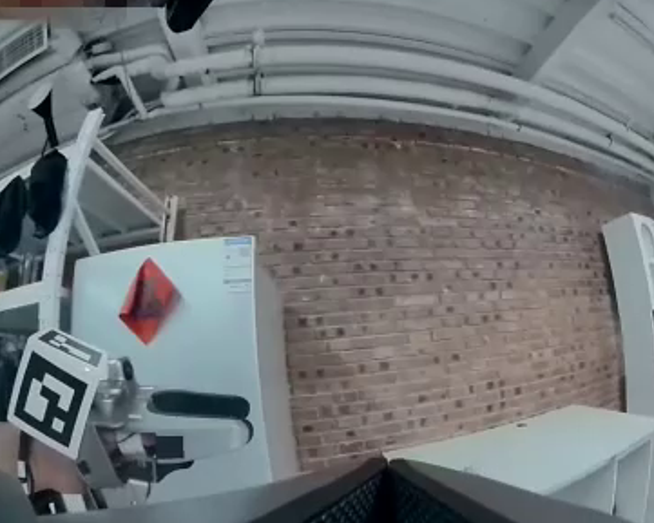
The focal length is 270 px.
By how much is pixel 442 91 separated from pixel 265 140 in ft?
3.145

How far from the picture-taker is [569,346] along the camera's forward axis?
1.133m

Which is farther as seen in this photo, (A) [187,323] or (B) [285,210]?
(B) [285,210]

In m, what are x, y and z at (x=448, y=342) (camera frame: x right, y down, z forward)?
(0.567, 0.373, 1.159)

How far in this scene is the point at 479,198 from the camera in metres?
1.419

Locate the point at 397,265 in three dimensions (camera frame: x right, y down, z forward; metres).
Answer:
(0.332, 0.010, 1.285)

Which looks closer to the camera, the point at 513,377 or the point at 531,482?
the point at 531,482

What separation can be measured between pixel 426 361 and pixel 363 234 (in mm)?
677

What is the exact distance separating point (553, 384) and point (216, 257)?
5.509ft

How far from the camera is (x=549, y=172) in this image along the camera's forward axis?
1520 millimetres

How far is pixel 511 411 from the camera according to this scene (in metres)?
1.031

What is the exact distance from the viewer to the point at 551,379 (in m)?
1.076

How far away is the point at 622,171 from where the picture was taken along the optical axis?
5.169 ft

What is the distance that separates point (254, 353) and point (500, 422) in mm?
1253

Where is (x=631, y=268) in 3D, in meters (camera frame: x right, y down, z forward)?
(1.844, -0.086, 1.076)

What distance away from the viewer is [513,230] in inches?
53.53

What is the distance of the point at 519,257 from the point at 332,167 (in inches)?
44.44

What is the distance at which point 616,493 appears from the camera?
0.530m

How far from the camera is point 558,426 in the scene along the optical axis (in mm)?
814

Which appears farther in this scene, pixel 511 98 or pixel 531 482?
pixel 511 98

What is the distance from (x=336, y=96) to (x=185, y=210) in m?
0.924
